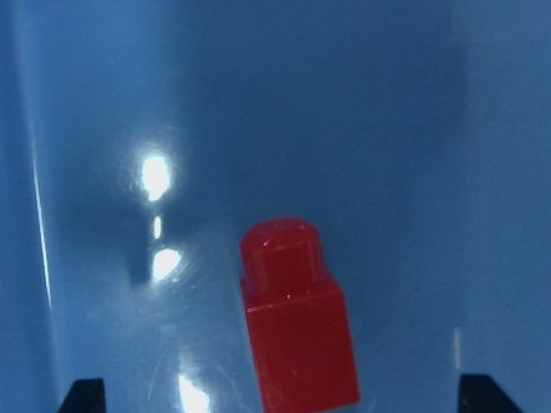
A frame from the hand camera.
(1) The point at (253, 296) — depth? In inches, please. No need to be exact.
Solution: 8 inches
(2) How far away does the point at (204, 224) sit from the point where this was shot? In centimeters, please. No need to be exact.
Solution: 21 centimeters
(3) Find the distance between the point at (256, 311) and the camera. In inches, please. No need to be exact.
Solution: 7 inches
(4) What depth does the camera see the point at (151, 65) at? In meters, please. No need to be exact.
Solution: 0.20 meters
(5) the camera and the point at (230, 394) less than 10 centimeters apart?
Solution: no
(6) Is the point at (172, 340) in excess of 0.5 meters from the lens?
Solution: no
